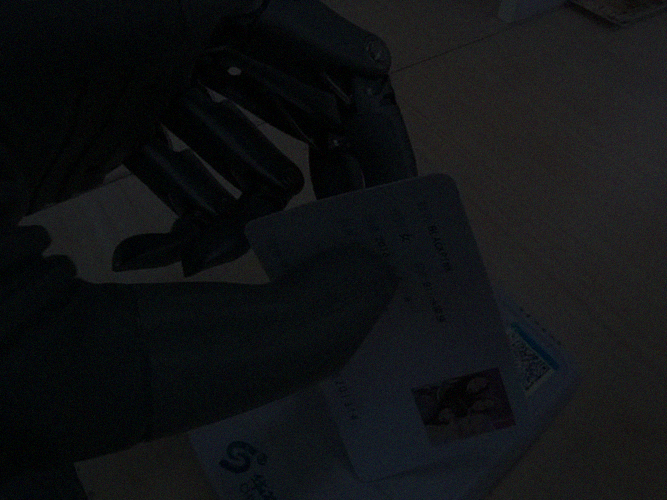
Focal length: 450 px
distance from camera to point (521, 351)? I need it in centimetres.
16.0cm
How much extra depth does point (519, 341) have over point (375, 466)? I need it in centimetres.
2.9cm
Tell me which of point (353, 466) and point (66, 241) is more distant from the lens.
point (66, 241)
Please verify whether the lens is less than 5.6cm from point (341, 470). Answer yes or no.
no
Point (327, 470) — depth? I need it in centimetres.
13.6cm
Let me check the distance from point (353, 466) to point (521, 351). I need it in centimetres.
7.3cm
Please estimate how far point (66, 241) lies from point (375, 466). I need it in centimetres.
16.4cm
